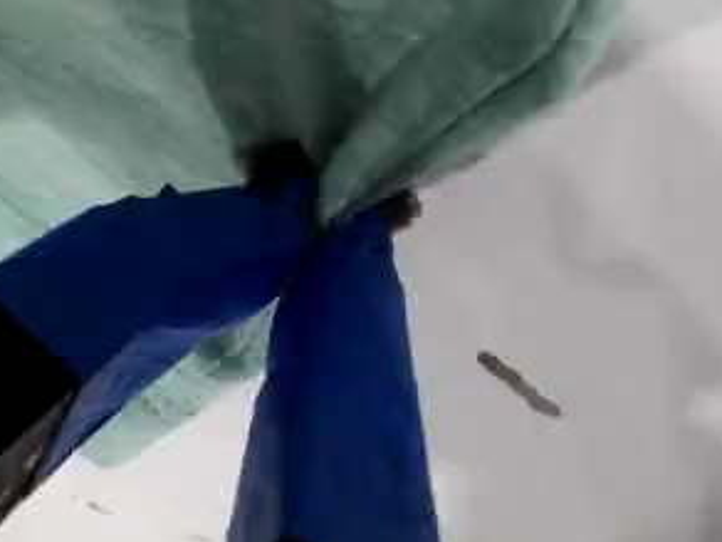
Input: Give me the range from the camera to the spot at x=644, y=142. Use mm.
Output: It's roughly 128 millimetres from the lens.
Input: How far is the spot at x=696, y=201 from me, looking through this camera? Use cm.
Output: Its depth is about 13.2 centimetres.
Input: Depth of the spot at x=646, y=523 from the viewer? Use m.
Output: About 0.177 metres from the camera.
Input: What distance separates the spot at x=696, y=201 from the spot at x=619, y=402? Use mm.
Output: 36 millimetres
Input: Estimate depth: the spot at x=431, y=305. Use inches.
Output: Looks like 5.9 inches.
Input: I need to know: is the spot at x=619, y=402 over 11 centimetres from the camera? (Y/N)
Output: Y
